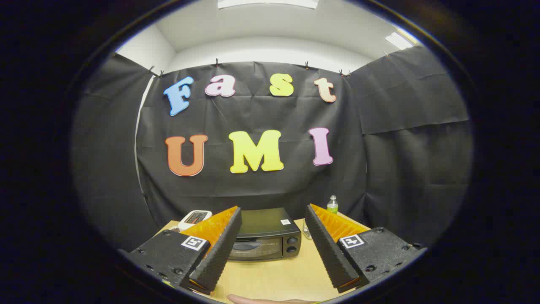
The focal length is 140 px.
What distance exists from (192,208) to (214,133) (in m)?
0.65

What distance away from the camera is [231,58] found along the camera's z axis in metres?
1.10

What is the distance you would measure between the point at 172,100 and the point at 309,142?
1.29 metres

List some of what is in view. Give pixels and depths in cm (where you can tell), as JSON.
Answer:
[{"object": "toaster oven", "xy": [265, 236], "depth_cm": 38.9}, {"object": "wooden desk", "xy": [270, 274]}, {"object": "white scale", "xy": [195, 218], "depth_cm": 54.3}, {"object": "small bottle", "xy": [332, 204], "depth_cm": 67.6}]

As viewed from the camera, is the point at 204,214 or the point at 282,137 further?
the point at 282,137

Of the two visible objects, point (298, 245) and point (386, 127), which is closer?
point (298, 245)

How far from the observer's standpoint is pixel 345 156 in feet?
3.63

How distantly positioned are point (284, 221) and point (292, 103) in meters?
1.06

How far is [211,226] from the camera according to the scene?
0.319 ft

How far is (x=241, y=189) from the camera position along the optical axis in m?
0.90

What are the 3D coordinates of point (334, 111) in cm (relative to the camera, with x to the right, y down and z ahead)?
(58.0, -50.4, 116.0)

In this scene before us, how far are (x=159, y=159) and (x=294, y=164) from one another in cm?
104.6

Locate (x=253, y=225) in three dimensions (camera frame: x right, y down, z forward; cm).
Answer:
(-7.7, 30.2, 47.3)

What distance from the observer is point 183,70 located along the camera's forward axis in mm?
957

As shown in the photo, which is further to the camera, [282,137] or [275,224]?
[282,137]

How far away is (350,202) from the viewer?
1056 millimetres

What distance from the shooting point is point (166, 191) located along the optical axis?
0.77m

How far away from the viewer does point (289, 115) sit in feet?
3.62
